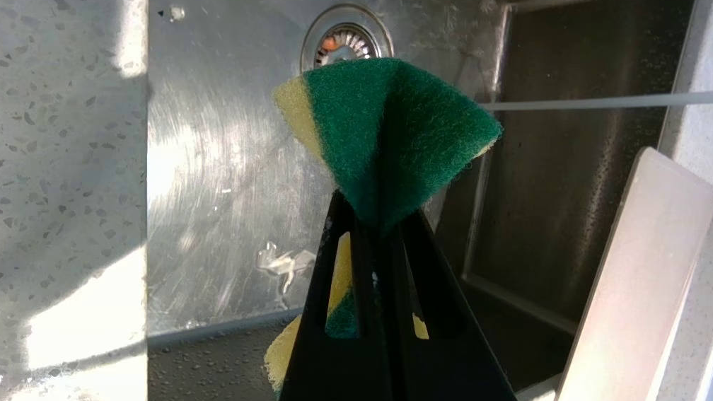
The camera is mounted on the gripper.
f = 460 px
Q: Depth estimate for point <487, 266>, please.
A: The camera is 62.9 cm from point <487, 266>.
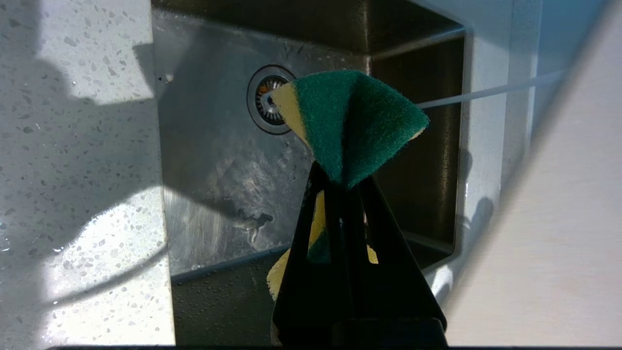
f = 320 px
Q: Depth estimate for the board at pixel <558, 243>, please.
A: The camera is 61.2 cm from the board at pixel <558, 243>.
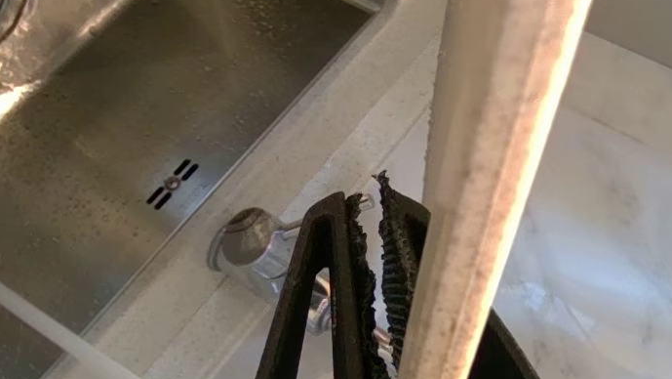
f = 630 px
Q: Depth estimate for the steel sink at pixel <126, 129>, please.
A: The camera is 53.8 cm from the steel sink at pixel <126, 129>.
